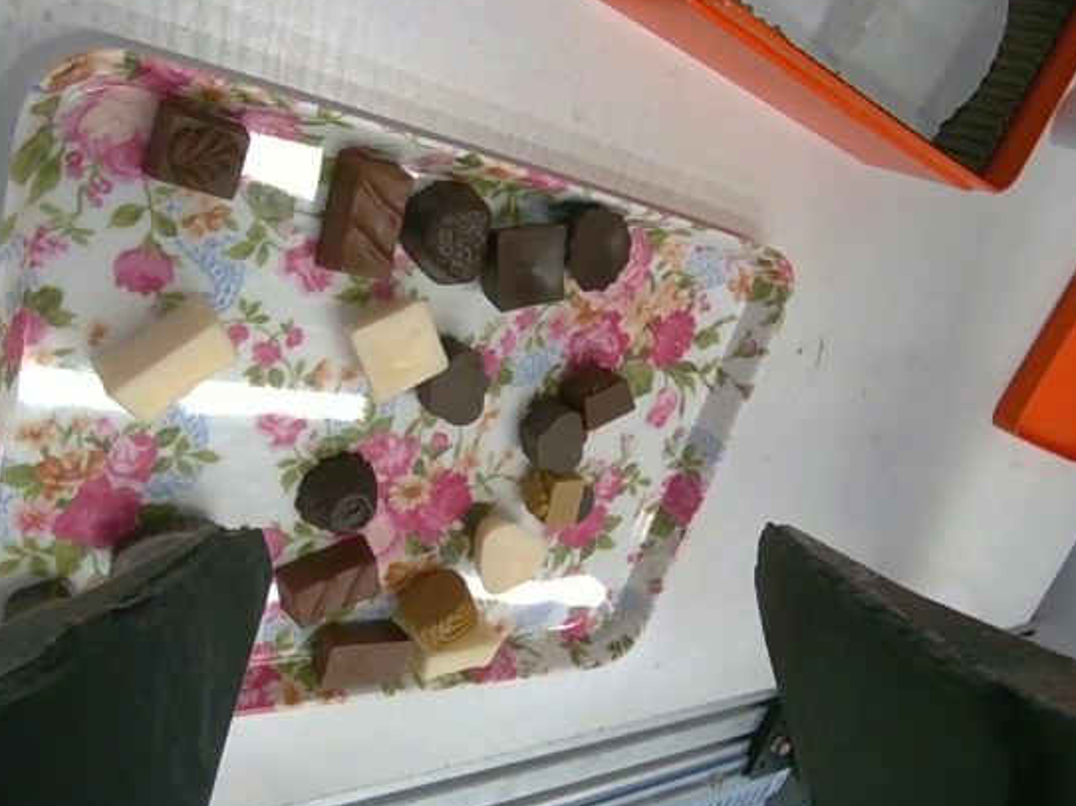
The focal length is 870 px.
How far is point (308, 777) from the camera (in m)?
0.374
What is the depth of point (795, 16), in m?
0.316
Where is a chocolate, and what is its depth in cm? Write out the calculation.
Pixel: (368, 181)
Endpoints: (350, 273), (377, 157)
Size in the image = √((377 - 350)² + (273 - 157)²) = 119 px
Real size ≈ 3.5 cm
Depth = focal length × real size / size in the image = 870 × 3.5 / 119 = 25.6 cm
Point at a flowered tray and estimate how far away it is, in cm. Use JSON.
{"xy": [124, 245], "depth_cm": 23.6}
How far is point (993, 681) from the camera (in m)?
0.078
